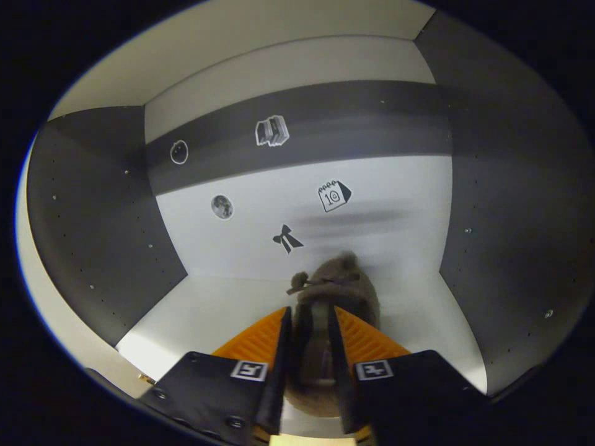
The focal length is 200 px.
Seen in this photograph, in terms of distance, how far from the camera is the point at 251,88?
0.211m

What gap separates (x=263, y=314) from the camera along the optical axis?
0.239 m

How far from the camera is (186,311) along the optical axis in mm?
251

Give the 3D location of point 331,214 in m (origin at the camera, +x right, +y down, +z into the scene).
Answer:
(0.045, -0.013, 0.257)

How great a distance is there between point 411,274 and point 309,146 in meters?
0.261

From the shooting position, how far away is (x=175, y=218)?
31.8cm

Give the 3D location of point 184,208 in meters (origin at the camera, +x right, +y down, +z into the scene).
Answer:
(-0.197, -0.030, 0.305)

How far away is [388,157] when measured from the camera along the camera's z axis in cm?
21.4

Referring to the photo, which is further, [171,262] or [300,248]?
[171,262]

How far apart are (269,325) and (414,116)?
291mm

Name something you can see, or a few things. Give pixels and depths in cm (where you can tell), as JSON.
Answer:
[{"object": "shelf", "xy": [204, 310], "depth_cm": 25.5}, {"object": "slipper", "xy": [340, 288]}]

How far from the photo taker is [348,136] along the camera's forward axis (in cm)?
21.6

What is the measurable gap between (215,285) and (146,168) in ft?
0.947

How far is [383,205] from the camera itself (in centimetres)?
23.8

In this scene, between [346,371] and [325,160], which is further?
[325,160]

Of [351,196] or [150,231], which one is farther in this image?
[150,231]

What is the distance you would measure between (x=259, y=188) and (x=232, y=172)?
0.159 feet

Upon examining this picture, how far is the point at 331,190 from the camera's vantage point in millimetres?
246
